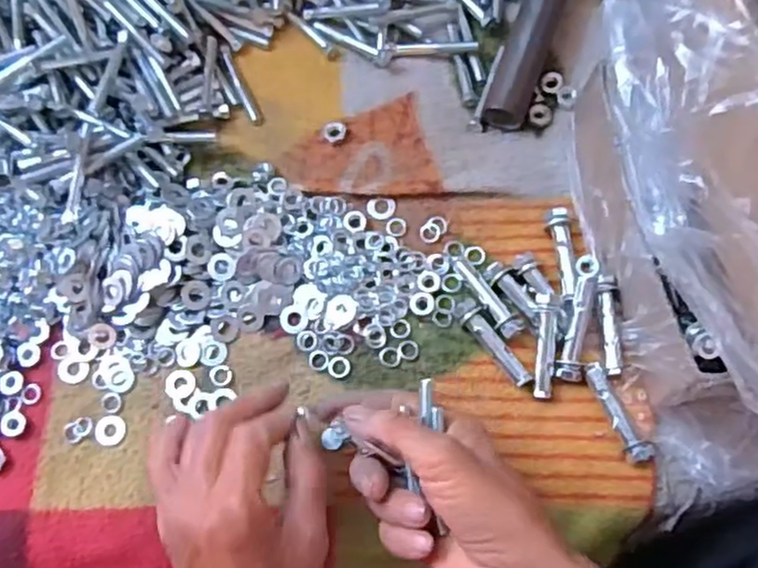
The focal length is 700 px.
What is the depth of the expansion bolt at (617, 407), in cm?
37.3
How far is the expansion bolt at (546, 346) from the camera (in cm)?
38.3
